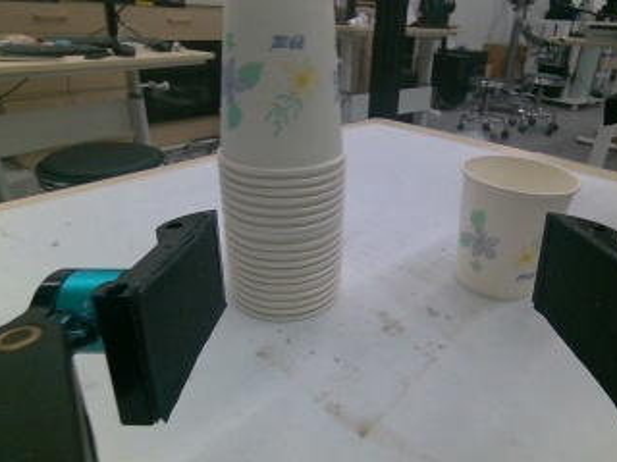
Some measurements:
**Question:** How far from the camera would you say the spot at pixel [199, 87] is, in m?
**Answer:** I'd say 2.737 m.

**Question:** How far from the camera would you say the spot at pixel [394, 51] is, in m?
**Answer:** I'd say 1.372 m.

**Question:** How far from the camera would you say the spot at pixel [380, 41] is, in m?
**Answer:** I'd say 1.378 m.

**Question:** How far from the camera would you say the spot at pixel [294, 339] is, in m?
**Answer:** I'd say 0.239 m.

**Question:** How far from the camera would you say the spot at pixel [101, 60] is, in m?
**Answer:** I'd say 1.319 m.

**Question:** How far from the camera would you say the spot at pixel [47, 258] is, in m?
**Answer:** I'd say 0.315 m.

